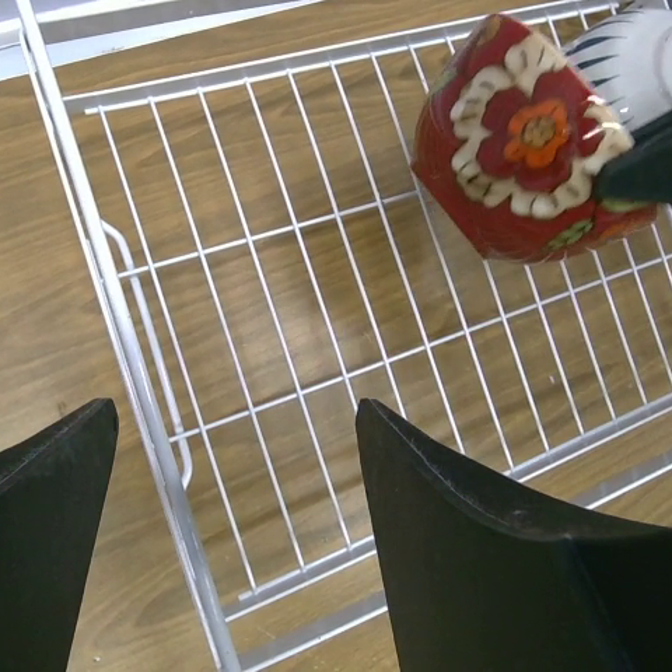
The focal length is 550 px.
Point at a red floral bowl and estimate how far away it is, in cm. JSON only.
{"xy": [515, 136], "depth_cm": 20.8}
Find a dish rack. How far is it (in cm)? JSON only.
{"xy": [569, 353], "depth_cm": 37.9}
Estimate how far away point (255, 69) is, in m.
0.346
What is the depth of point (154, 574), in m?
0.302
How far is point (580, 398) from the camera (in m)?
0.378
